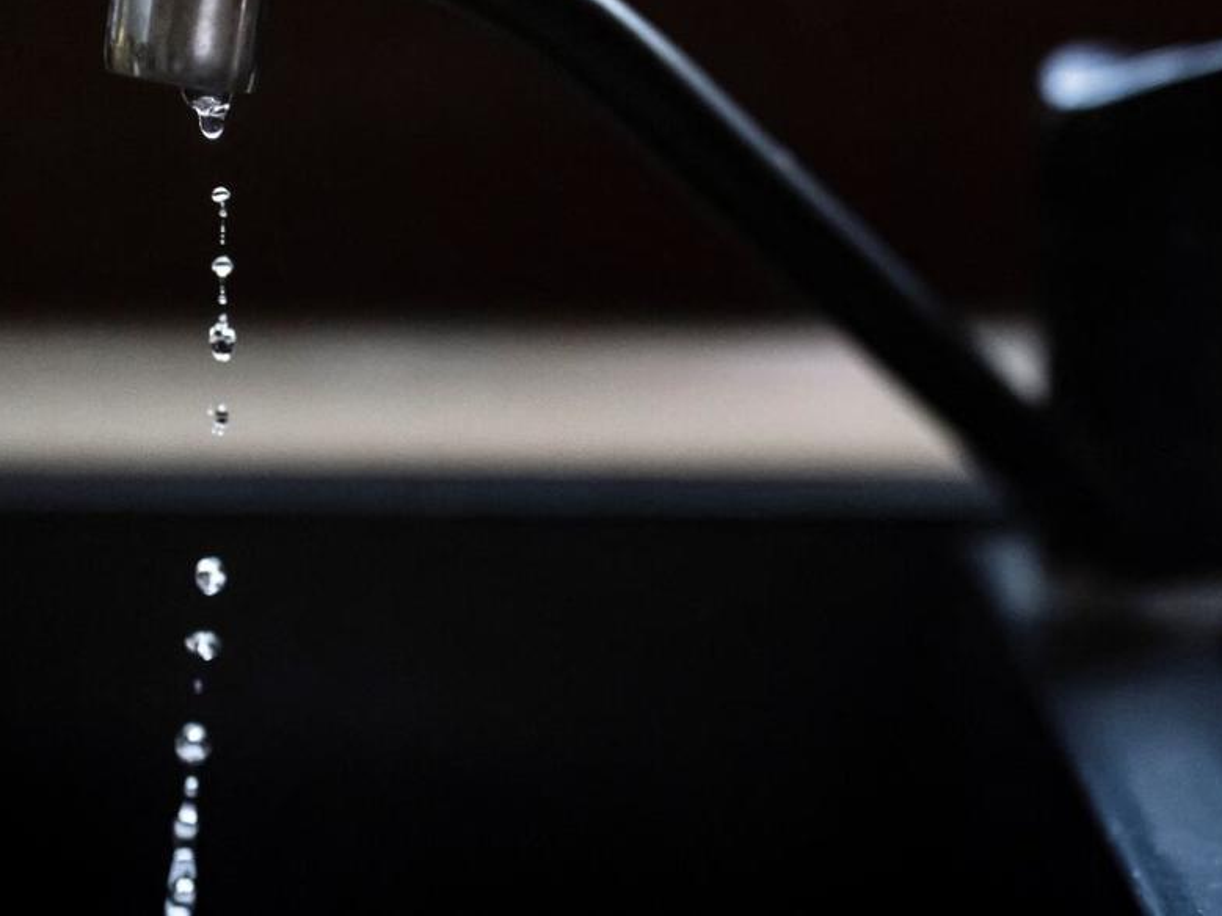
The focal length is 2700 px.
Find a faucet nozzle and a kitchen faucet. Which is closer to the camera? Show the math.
Faucet nozzle: at (184, 27), depth ≈ 40.1 cm
Kitchen faucet: at (1109, 134), depth ≈ 53.7 cm
Compare the depths: 40.1 < 53.7
Closer: faucet nozzle
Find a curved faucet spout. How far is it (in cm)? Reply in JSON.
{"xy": [574, 33], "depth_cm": 44.1}
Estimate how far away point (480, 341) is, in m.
0.656
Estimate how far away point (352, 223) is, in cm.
65.2
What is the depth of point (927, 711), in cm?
57.6
